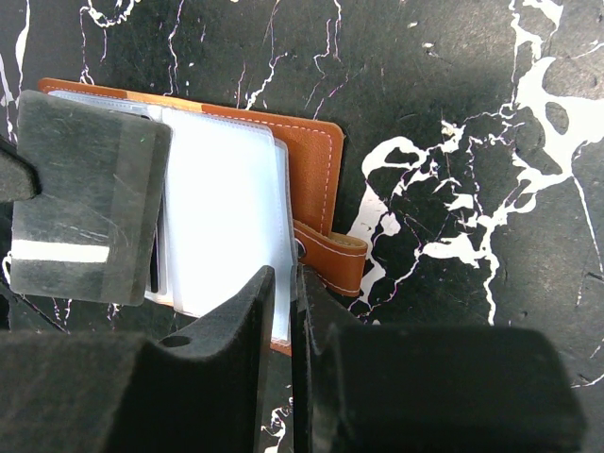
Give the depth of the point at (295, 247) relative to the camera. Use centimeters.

approx. 15 centimeters

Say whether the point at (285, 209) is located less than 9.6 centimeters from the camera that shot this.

no

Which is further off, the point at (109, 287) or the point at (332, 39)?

the point at (109, 287)

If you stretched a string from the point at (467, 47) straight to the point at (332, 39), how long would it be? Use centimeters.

approx. 4 centimeters

